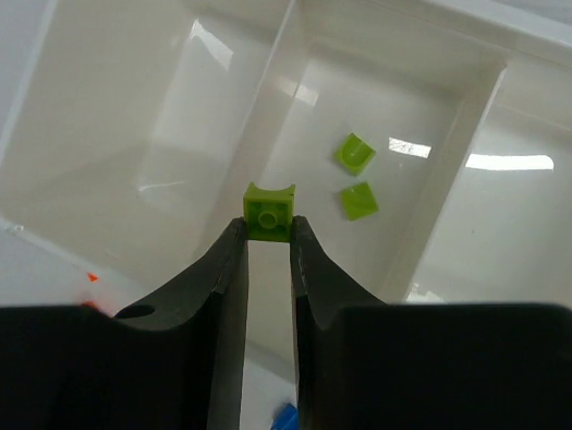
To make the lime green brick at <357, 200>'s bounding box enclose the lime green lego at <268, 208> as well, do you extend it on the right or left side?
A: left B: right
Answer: A: left
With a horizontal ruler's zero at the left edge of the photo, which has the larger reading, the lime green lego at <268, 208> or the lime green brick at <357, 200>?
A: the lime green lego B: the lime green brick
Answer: B: the lime green brick
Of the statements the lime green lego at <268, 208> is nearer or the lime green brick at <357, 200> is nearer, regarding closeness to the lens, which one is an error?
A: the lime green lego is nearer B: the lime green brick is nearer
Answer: B: the lime green brick is nearer
